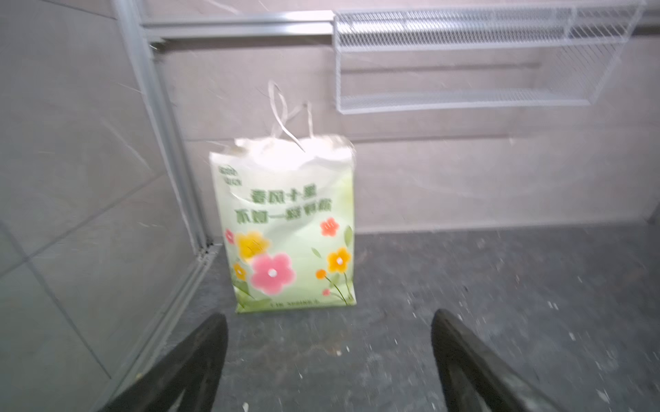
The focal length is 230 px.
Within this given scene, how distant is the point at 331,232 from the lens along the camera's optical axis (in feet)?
1.14

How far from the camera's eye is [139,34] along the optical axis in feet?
1.32

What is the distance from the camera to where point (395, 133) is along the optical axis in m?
0.51

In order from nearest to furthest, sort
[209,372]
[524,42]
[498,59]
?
[209,372]
[524,42]
[498,59]

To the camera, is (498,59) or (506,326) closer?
(506,326)

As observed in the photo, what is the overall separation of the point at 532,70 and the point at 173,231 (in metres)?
0.82

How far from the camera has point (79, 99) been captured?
0.32m

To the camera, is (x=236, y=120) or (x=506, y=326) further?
(x=236, y=120)

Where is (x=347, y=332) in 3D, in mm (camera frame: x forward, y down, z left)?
(360, 201, -27)

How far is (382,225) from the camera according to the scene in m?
0.60

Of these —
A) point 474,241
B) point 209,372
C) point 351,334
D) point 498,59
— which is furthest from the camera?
point 474,241

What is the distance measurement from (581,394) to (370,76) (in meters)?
0.54

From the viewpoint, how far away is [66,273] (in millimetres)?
299

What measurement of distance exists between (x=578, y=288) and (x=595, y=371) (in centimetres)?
16.0

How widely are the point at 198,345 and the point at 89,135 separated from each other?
424 mm

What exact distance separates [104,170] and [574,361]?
728 mm

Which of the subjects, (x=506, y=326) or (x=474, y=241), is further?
(x=474, y=241)

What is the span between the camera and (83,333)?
316mm

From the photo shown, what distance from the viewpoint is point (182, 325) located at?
0.38m

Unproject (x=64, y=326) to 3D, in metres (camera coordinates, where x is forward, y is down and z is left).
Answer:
(0.295, 0.158, 0.339)

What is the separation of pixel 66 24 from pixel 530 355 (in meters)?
0.77

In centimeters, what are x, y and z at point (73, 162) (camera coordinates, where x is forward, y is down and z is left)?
(31.3, -4.1, 34.9)

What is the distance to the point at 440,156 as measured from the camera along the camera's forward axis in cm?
53.6
